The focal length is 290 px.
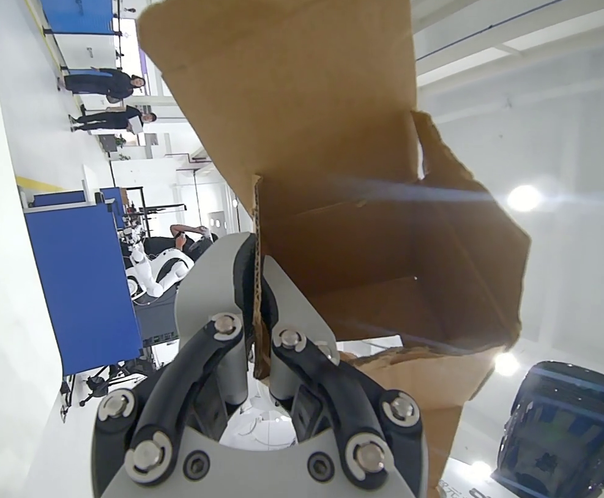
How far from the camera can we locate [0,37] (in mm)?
1935

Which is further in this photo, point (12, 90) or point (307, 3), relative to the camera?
point (12, 90)

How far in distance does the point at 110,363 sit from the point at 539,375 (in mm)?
1252

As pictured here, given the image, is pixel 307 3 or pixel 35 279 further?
pixel 35 279

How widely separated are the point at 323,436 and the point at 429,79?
620.7cm

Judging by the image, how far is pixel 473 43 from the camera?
14.493ft

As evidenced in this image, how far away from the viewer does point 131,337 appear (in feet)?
3.408

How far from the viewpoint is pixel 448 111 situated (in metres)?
5.132

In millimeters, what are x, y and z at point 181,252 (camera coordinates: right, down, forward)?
(-998, 31, 2331)

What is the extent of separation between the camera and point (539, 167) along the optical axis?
438.1cm

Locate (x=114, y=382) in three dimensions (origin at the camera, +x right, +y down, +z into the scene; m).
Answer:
(-2.057, 1.477, 2.882)

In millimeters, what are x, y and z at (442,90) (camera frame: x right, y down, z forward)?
(2286, -2589, 5117)

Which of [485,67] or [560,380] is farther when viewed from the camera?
[485,67]

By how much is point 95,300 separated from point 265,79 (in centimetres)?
113.8

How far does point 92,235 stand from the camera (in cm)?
90.8

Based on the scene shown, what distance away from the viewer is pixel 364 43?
108mm

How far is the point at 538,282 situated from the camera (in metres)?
4.551

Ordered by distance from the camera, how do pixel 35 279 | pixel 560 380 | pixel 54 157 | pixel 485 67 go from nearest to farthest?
1. pixel 35 279
2. pixel 560 380
3. pixel 54 157
4. pixel 485 67

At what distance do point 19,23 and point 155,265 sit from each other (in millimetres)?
2902

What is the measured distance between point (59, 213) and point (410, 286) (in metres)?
1.097

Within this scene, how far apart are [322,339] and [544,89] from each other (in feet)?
18.483

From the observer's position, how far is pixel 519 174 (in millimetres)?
4554

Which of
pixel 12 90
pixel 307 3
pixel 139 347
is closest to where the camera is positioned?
pixel 307 3
